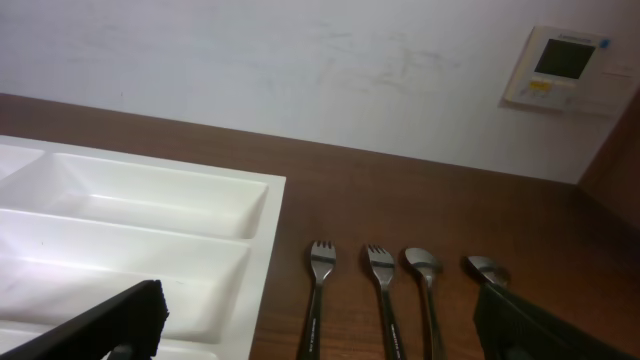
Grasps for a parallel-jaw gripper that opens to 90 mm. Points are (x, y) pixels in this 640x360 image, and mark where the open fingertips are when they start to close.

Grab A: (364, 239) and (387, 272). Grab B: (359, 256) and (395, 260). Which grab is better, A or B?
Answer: B

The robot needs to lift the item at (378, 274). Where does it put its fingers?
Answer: [[360, 276], [403, 280]]

